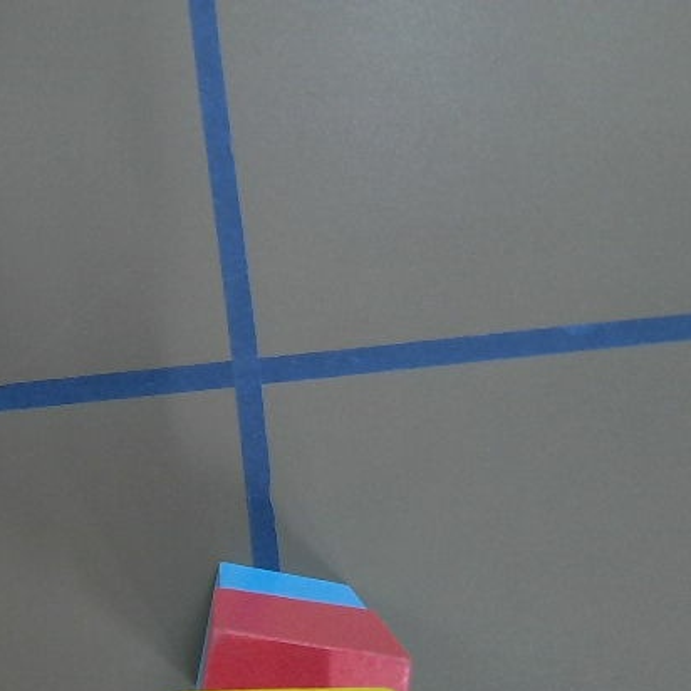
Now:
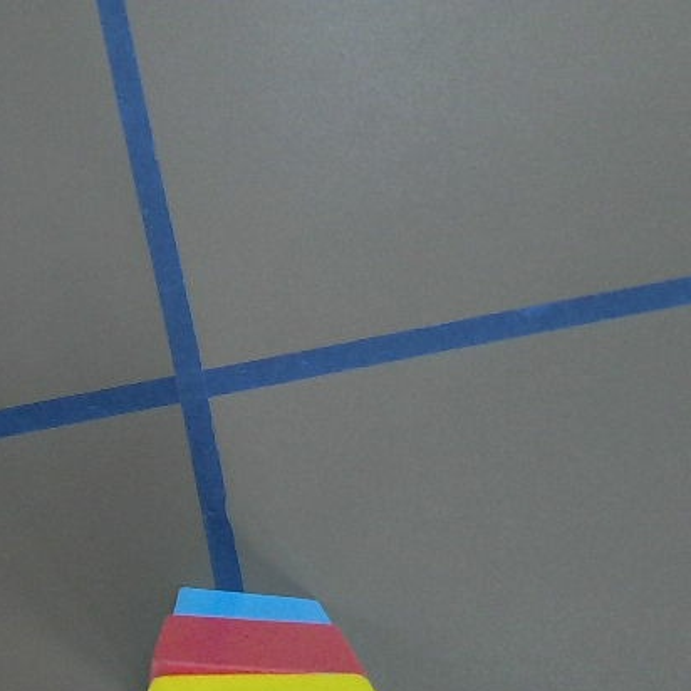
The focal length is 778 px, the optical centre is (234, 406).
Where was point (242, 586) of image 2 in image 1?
[278, 565]
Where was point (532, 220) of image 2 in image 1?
[585, 242]
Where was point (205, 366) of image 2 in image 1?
[261, 354]
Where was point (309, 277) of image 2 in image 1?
[367, 278]
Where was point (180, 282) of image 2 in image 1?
[244, 272]
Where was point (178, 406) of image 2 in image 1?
[232, 390]
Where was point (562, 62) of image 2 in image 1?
[627, 95]
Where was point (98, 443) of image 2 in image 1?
[153, 419]
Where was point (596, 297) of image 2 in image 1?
[639, 321]
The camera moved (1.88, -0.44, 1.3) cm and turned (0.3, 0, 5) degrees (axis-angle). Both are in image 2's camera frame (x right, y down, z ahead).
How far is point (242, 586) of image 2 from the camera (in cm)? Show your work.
In image 1: (278, 565)
Lens distortion: small
With the camera's turn undone = (278, 565) rotated by (-0.3, 0, -5) degrees = (292, 565)
Parallax in x = 292 - 242 = 50 px
Pixels from centre = 292 - 234 = 58 px
Depth = (focal length × move right - pixels from centre × move ahead) / parallax = (778 × 1.88 - 58 × 1.3) / 50 = (1462.64 - 75.4) / 50 = 1387.24 / 50 = 27.7 cm
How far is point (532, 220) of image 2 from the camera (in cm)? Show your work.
In image 1: (585, 242)
Lens distortion: small
With the camera's turn undone = (585, 242) rotated by (-0.3, 0, -5) degrees = (569, 216)
Parallax in x = 569 - 532 = 37 px
Pixels from centre = 569 - 234 = 335 px
Depth = (focal length × move right - pixels from centre × move ahead) / parallax = (778 × 1.88 - 335 × 1.3) / 37 = (1462.64 - 435.5) / 37 = 1027.14 / 37 = 27.8 cm
